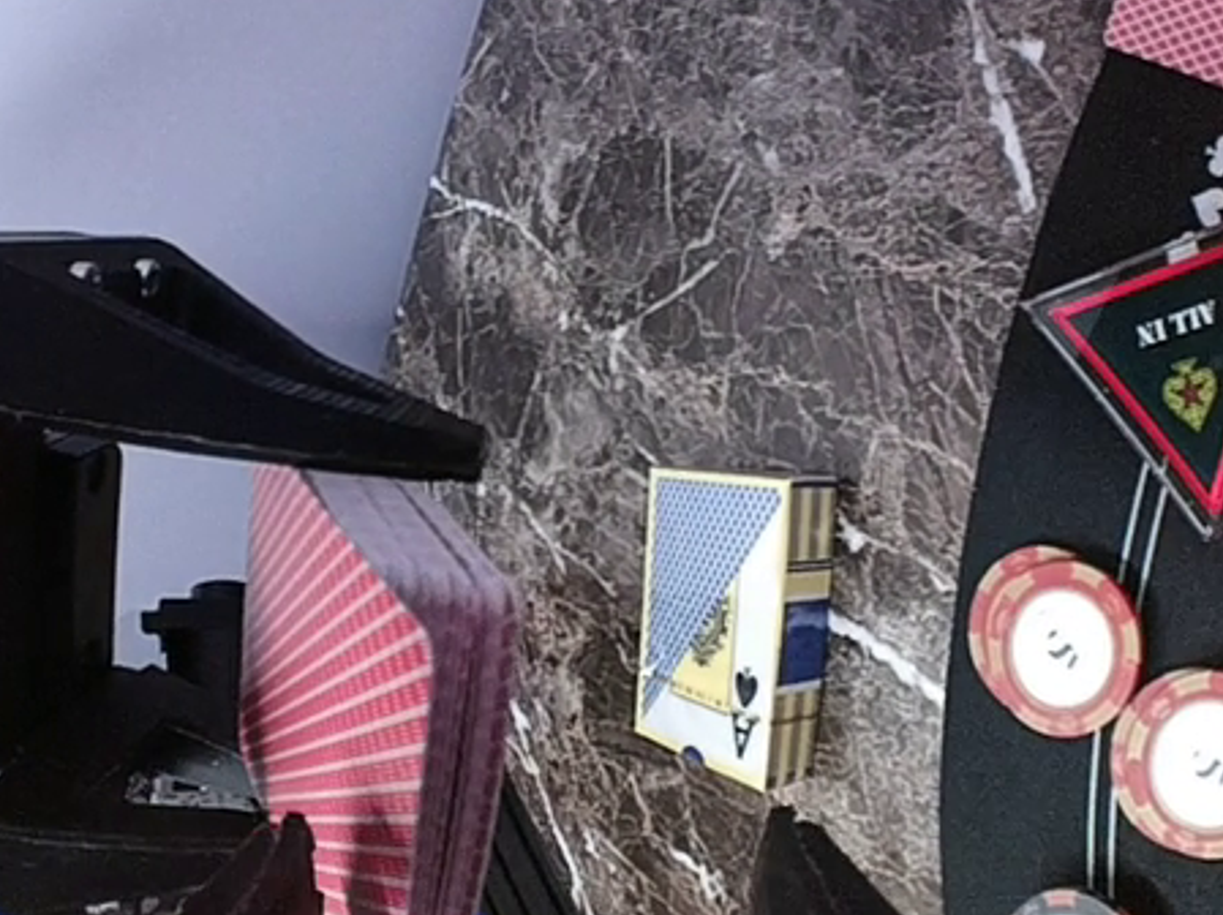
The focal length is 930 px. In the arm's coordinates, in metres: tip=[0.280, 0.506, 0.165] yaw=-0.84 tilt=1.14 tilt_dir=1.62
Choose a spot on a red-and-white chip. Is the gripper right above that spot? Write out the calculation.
Red-and-white chip: pixel (1052, 619)
Going straight down, the gripper lands at: (1121, 693)
Gap right in the image ≈ -0.018 m
Gap up in the image ≈ 0.016 m
Image right, in the arm's axes = (cos(yaw), sin(yaw)) = (cos(-0.84), sin(-0.84)) = (0.667, -0.745)
Image up, in the arm's axes = (-sin(yaw), cos(yaw)) = (0.745, 0.667)
Move = gap right × image right + gap up × image up = -0.018 × (0.667, -0.745) + 0.016 × (0.745, 0.667) = (0.000, 0.024) m
New position = tip + move = (0.280, 0.506) + (0.000, 0.024) = (0.280, 0.530) m
Length of the move = √(0.000² + 0.024²) = 0.024 m
Lined up (within 0.02 m)? 0.024 ≥ 0.02, so no
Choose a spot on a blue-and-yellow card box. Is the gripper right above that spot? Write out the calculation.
Blue-and-yellow card box: pixel (736, 546)
Going straight down, the gripper lands at: (1121, 693)
Gap right in the image ≈ -0.115 m
Gap up in the image ≈ 0.036 m
Image right, in the arm's axes = (cos(yaw), sin(yaw)) = (cos(-0.84), sin(-0.84)) = (0.667, -0.745)
Image up, in the arm's axes = (-sin(yaw), cos(yaw)) = (0.745, 0.667)
Move = gap right × image right + gap up × image up = -0.115 × (0.667, -0.745) + 0.036 × (0.745, 0.667) = (-0.050, 0.110) m
New position = tip + move = (0.280, 0.506) + (-0.050, 0.110) = (0.230, 0.616) m
Length of the move = √((-0.050)² + 0.110²) = 0.121 m
Lined up (within 0.02 m)? 0.121 ≥ 0.02, so no
